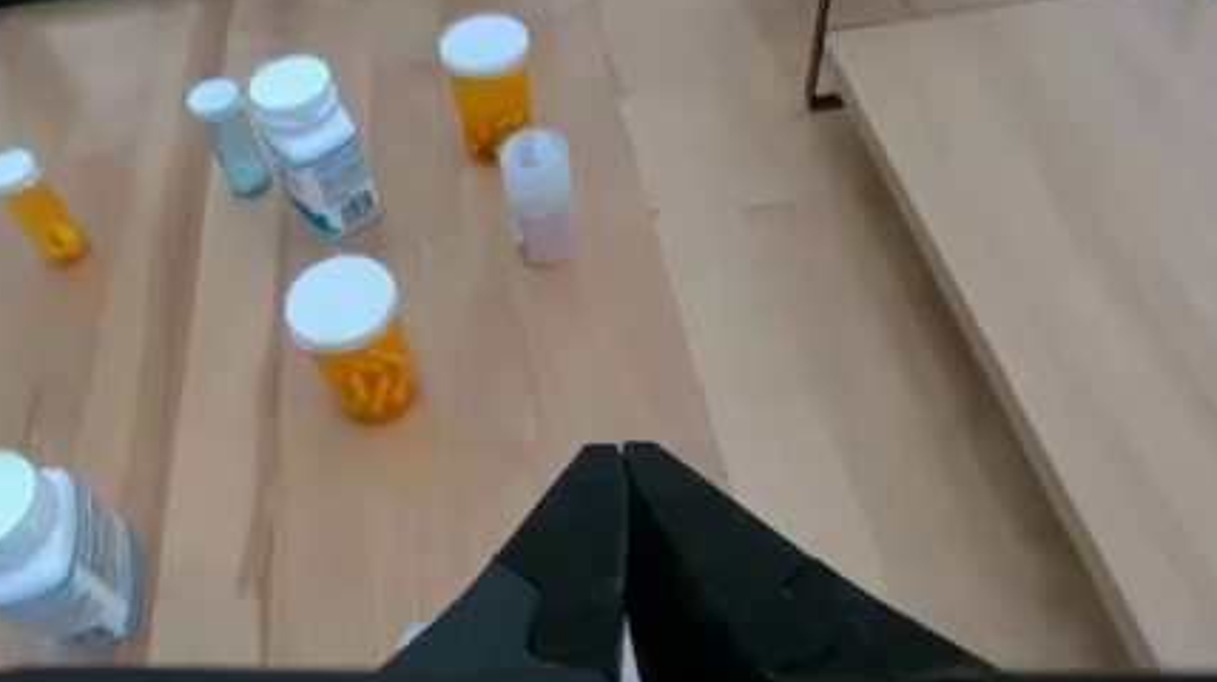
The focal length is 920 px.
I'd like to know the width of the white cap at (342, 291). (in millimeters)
about 45 millimeters
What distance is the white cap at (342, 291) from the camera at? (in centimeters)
about 36.9 centimeters
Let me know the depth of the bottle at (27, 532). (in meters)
about 0.305 meters
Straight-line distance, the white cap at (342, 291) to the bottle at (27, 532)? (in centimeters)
about 14.0 centimeters
